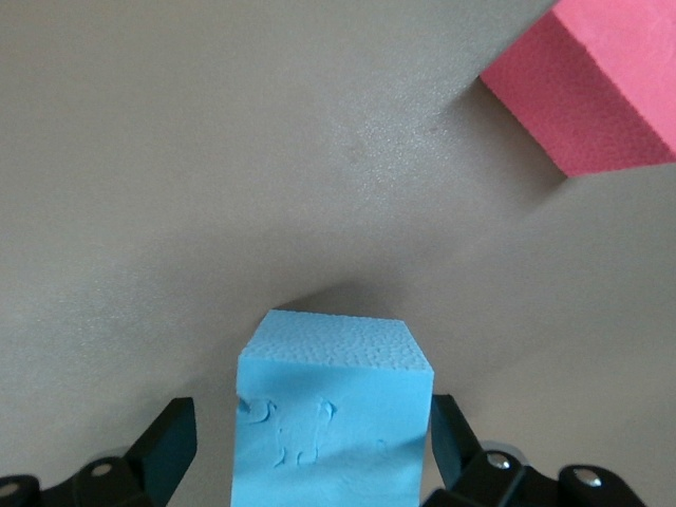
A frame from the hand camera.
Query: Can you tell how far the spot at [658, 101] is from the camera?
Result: 118mm.
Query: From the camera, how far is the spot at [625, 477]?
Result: 191mm.
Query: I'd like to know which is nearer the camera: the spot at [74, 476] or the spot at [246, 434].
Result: The spot at [74, 476].
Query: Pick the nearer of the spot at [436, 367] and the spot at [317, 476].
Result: The spot at [317, 476].
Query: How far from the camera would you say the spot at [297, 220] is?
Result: 177mm.
